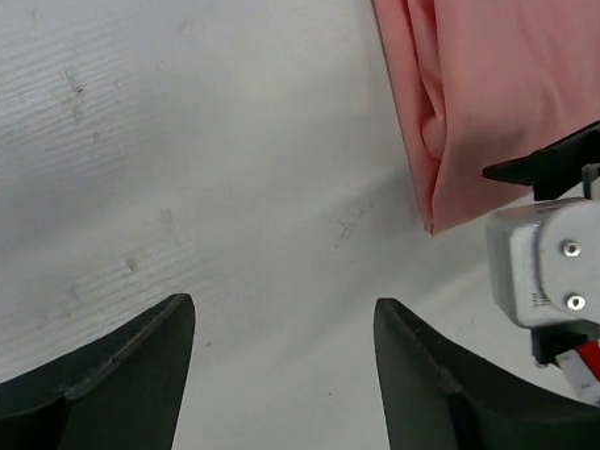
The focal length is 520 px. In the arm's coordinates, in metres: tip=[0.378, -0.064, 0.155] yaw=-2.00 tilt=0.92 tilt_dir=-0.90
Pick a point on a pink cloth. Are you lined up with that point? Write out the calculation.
Pink cloth: pixel (523, 28)
Going straight down, the gripper lands at: (158, 258)
Gap right in the image ≈ 0.220 m
Gap up in the image ≈ 0.139 m
Image right, in the arm's axes = (cos(yaw), sin(yaw)) = (cos(-2.00), sin(-2.00)) = (-0.416, -0.909)
Image up, in the arm's axes = (-sin(yaw), cos(yaw)) = (0.909, -0.416)
Move = gap right × image right + gap up × image up = 0.220 × (-0.416, -0.909) + 0.139 × (0.909, -0.416) = (0.035, -0.258) m
New position = tip + move = (0.378, -0.064) + (0.035, -0.258) = (0.413, -0.322) m
Length of the move = √(0.035² + (-0.258)²) = 0.260 m
Lined up (within 0.02 m)? 0.260 ≥ 0.02, so no
